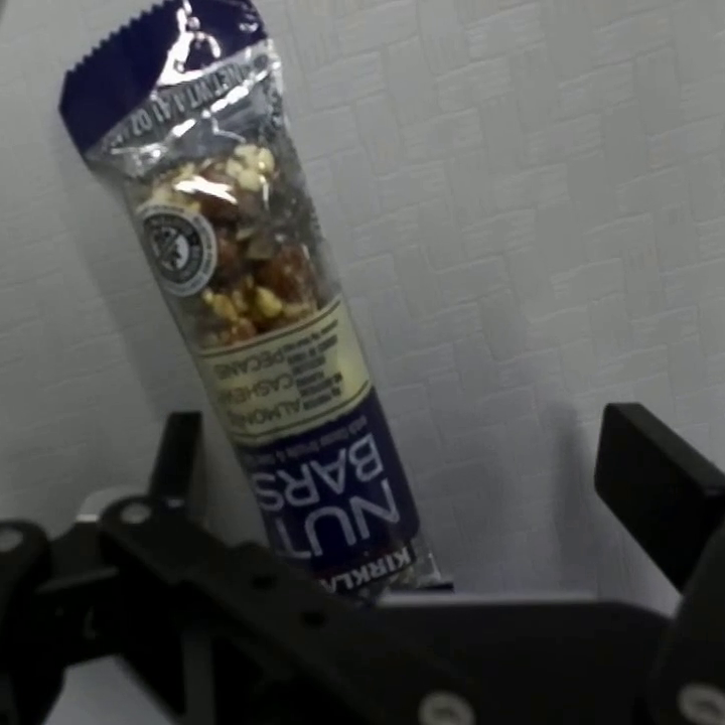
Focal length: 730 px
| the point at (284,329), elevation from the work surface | 2.0 centimetres |
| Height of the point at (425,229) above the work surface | 0.0 centimetres |
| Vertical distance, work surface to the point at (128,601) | 7.5 centimetres |
